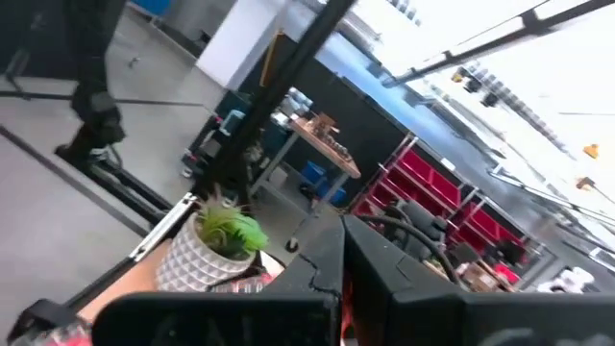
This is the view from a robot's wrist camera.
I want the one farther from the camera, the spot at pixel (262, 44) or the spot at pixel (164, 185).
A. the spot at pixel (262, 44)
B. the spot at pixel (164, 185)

A

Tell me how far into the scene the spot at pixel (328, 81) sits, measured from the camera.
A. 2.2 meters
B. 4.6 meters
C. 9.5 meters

B

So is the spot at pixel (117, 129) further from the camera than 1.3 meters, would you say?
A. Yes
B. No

B

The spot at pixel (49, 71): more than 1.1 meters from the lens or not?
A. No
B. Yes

B

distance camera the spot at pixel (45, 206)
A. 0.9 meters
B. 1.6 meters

B

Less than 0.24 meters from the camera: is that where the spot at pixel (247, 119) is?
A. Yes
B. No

B

